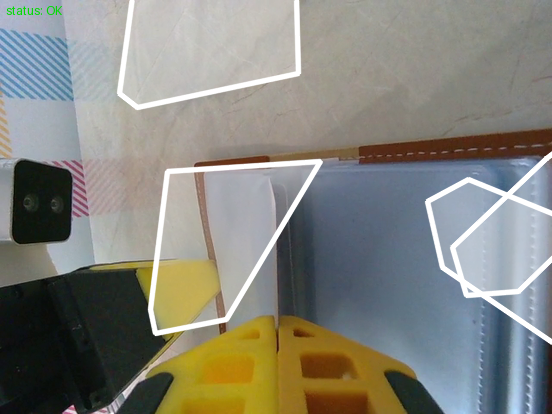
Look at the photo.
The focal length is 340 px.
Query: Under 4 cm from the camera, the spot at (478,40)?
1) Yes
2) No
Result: 2
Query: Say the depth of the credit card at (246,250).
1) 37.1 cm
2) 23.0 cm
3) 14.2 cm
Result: 3
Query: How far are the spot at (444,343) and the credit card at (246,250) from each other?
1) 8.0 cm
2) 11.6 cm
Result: 1
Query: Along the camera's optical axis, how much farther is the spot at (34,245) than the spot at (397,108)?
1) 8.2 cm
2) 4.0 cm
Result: 1
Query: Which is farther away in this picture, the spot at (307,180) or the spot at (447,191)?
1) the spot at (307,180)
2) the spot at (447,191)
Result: 1
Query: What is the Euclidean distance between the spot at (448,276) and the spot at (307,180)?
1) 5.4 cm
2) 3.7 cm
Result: 1
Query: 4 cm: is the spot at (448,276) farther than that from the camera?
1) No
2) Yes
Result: 2
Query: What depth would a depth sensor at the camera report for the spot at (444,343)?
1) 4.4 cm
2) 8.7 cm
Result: 2
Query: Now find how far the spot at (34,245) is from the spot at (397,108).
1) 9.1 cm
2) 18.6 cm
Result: 2
